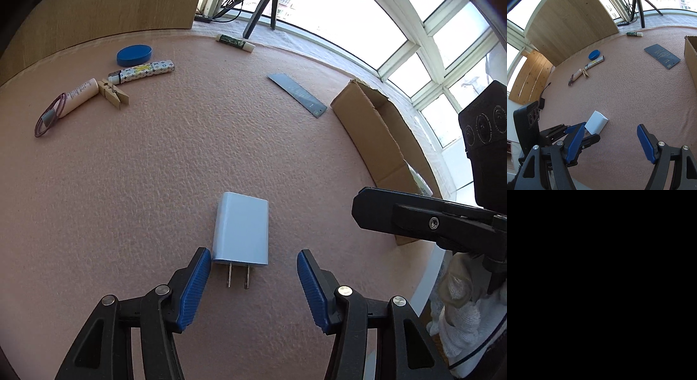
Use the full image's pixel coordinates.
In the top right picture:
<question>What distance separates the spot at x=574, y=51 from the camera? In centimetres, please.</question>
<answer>49.2 cm, roughly.</answer>
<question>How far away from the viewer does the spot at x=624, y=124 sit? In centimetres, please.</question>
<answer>I'd say 17.2 cm.</answer>
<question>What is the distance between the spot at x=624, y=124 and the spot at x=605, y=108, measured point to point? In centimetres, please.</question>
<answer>Around 6.2 cm.</answer>
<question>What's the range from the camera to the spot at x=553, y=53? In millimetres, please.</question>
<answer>About 520 mm.</answer>
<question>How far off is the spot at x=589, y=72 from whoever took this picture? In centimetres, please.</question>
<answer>Somewhere near 31.3 cm.</answer>
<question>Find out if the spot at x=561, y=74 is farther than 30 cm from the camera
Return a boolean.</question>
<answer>True</answer>
